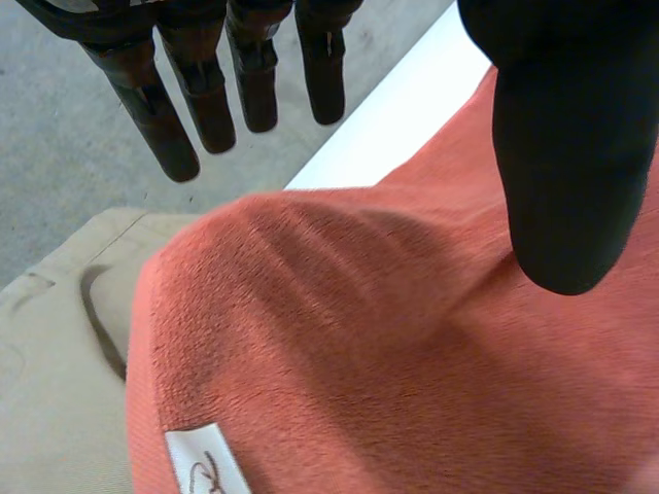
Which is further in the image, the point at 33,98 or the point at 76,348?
the point at 33,98

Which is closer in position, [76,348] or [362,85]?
[76,348]

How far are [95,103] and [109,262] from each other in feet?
1.064

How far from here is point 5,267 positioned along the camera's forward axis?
0.548 metres

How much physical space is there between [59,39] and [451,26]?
58.6cm

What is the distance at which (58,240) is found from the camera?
0.569m

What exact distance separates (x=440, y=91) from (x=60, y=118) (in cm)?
50.7

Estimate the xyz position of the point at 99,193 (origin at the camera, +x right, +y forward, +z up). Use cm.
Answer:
(-33.5, 58.1, 8.2)

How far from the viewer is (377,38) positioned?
72.7 centimetres

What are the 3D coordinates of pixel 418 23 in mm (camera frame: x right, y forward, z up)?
(166, 758, 430)

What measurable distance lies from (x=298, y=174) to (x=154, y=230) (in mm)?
349

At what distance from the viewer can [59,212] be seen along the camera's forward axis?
563 mm

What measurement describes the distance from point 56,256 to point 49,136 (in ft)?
0.926

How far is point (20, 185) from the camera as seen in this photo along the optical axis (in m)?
0.539

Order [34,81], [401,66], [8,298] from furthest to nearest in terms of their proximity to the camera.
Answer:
1. [401,66]
2. [34,81]
3. [8,298]

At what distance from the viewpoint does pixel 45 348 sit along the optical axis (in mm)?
207

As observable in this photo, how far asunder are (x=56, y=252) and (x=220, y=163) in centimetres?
32.9

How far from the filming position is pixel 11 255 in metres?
0.548

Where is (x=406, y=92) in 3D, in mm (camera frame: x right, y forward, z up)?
(112, 595, 234)

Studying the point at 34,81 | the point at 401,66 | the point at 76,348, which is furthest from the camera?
the point at 401,66

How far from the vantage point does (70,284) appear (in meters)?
0.266

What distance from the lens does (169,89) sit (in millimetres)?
595

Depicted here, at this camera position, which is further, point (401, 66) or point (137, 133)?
point (401, 66)
